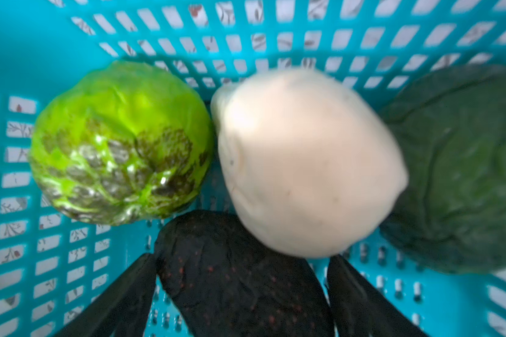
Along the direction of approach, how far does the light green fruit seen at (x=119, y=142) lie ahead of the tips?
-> 0.8 centimeters.
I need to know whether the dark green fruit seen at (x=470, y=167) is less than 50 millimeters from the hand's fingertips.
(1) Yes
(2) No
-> (2)
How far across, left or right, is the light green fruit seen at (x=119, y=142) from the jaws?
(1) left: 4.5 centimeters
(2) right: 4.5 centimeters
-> (1)
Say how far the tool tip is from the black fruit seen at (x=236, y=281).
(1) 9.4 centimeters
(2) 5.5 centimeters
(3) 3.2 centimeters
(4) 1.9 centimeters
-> (4)
